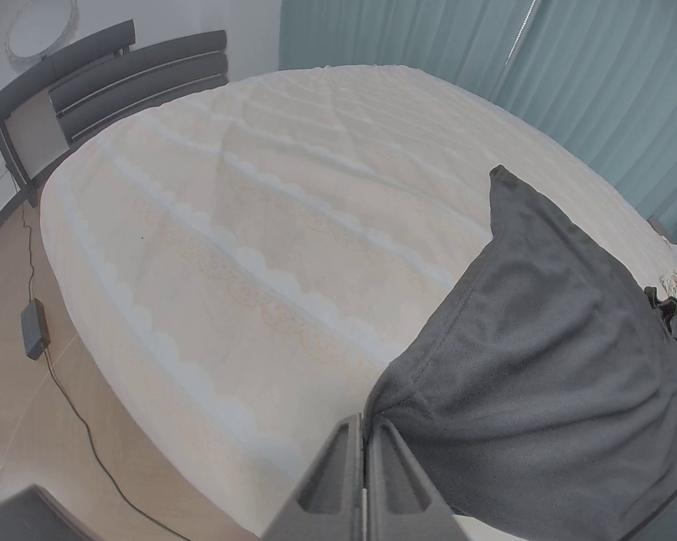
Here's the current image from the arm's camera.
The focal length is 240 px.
### What's nearer the camera in this picture, point (426,91) or point (505,390)? Answer in a sentence.
Point (505,390) is closer.

### What's nearer the camera in this picture, point (320,393) or point (227,280)? Answer in a sentence.
Point (320,393) is closer.

### What's nearer the camera in this picture, point (373,325) or point (326,260)? Answer in a sentence.
Point (373,325) is closer.

### what depth is point (260,285) at
Tell me briefly.
Around 0.148 m.

### distance from point (320,393) to point (505,390)? Answer in a sentence.
That's roughly 0.110 m.

